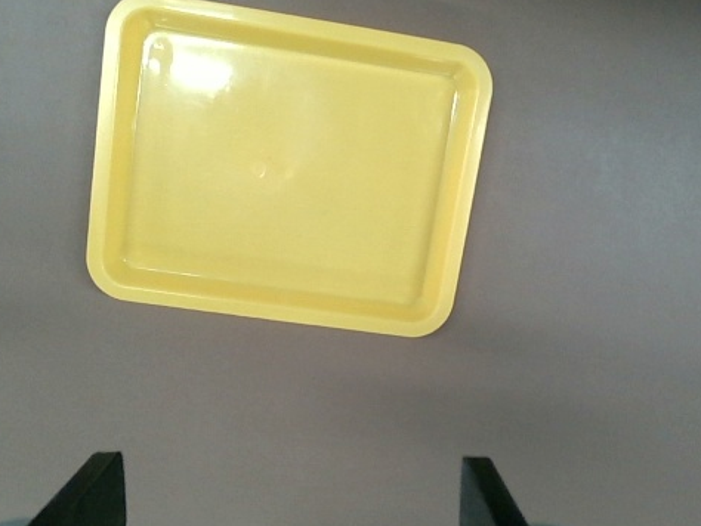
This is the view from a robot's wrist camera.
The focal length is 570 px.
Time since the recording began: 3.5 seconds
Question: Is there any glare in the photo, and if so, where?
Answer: Yes, at the tray's upper left

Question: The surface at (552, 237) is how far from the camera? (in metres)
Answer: 0.561 m

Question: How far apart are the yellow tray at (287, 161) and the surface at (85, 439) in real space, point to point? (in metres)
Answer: 0.337 m

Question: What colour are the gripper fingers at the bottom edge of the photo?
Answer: Black

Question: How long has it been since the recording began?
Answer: 3.5 seconds

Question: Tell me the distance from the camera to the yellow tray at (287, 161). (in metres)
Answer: 0.527 m

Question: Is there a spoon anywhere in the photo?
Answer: No, there is no spoon in view.

